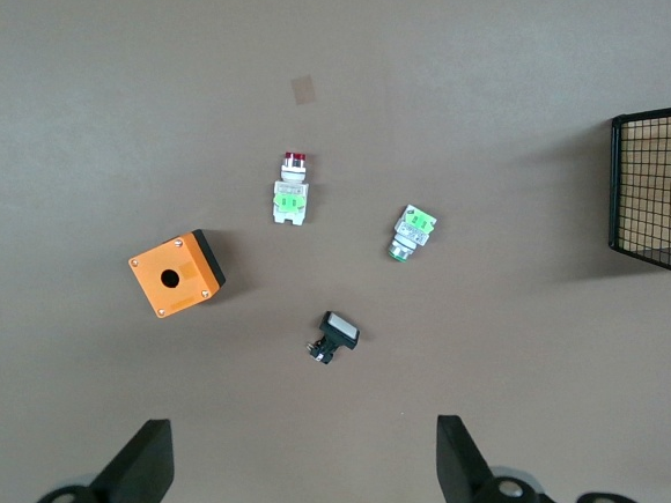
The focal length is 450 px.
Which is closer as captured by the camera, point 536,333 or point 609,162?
point 609,162

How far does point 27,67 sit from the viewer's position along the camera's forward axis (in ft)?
1.714

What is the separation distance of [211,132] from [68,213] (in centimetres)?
21.0

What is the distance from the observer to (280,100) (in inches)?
20.53

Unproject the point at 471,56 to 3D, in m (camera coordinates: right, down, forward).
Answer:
(0.153, -0.220, 0.505)

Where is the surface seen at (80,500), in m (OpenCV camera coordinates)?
(-0.059, 0.058, 0.102)

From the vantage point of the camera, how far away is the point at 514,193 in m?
0.535

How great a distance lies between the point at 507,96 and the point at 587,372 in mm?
367

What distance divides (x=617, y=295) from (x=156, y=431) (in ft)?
1.921

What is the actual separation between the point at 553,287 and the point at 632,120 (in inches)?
8.14

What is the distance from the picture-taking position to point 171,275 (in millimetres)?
511

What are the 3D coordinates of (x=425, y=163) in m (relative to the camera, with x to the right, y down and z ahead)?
(0.106, -0.104, 0.531)

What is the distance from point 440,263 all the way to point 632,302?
0.249 meters

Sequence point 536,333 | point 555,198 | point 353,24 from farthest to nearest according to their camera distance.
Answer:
point 536,333 → point 555,198 → point 353,24

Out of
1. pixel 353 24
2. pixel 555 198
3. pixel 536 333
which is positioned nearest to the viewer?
pixel 353 24

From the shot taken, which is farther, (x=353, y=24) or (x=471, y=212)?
(x=471, y=212)

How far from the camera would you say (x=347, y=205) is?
54.4cm

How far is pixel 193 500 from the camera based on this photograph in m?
0.640

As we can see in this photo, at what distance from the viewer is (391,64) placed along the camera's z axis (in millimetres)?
510

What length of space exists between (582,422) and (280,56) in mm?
606

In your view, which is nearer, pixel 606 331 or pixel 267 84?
pixel 267 84

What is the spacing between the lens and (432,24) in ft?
1.641

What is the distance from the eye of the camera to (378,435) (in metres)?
0.608
